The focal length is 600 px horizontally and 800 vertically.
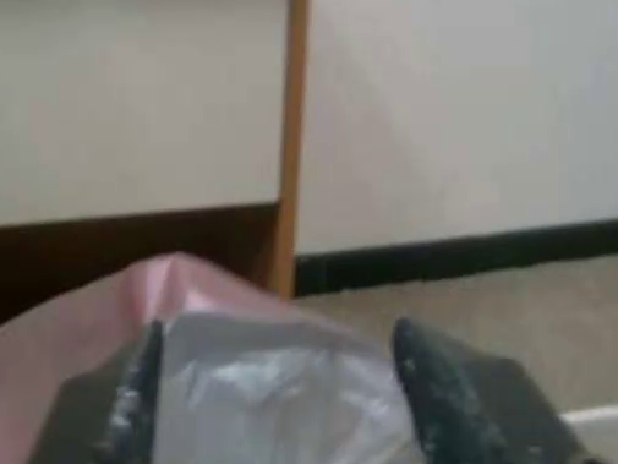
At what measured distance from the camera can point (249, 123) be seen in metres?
0.421

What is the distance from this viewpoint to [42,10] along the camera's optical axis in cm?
35.3

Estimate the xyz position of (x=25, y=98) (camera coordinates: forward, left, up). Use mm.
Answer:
(367, 180, 64)

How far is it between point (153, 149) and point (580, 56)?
2.318ft

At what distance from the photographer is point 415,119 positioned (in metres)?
0.858

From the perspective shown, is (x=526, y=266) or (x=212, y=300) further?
(x=526, y=266)

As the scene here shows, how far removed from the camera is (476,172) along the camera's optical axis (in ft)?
3.028

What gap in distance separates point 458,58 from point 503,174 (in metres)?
0.172

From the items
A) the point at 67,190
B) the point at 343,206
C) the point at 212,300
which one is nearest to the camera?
the point at 212,300

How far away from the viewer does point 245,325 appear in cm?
25.3

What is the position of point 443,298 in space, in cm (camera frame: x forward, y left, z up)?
(92.3, -19.7, -7.7)

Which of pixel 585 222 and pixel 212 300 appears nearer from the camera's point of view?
pixel 212 300

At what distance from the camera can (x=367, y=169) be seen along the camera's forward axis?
2.828 feet

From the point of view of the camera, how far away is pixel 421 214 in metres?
0.920

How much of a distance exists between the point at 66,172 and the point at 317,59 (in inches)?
17.46

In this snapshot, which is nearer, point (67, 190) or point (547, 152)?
point (67, 190)

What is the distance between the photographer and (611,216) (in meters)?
1.039

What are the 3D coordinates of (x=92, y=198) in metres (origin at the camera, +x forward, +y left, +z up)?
(0.404, 0.151, 0.017)

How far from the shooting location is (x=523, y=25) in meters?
0.857

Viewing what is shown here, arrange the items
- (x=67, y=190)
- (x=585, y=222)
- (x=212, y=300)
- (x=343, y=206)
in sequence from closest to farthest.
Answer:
(x=212, y=300), (x=67, y=190), (x=343, y=206), (x=585, y=222)

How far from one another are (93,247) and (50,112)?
1.164ft

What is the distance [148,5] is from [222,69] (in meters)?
0.056

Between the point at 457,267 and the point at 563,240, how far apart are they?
18.6cm
